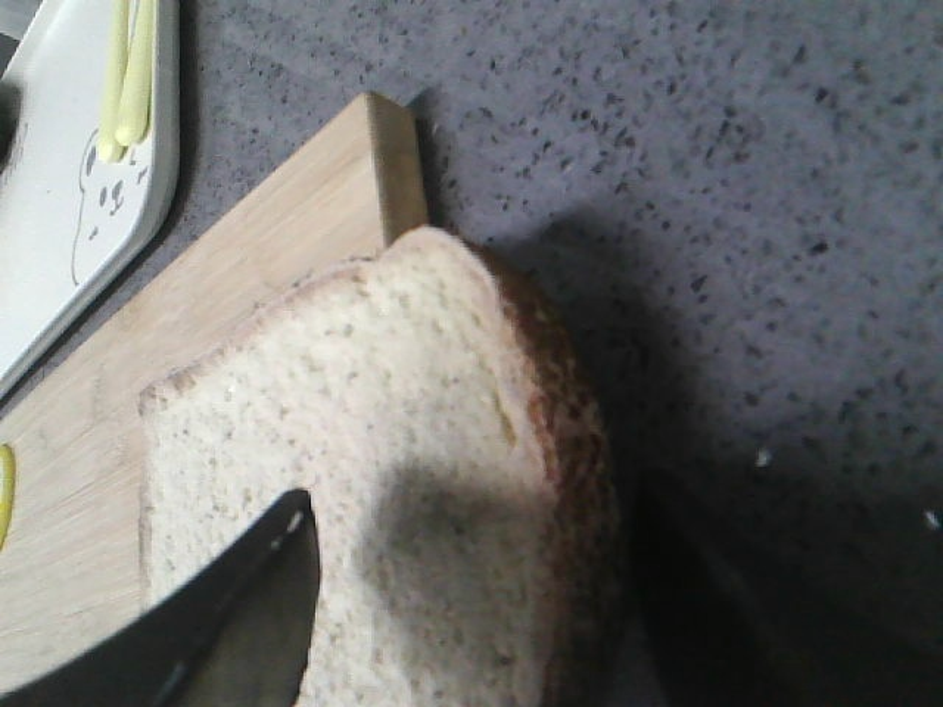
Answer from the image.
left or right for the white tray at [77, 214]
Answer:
Left
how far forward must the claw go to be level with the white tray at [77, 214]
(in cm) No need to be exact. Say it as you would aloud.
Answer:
Twenty-nine centimetres
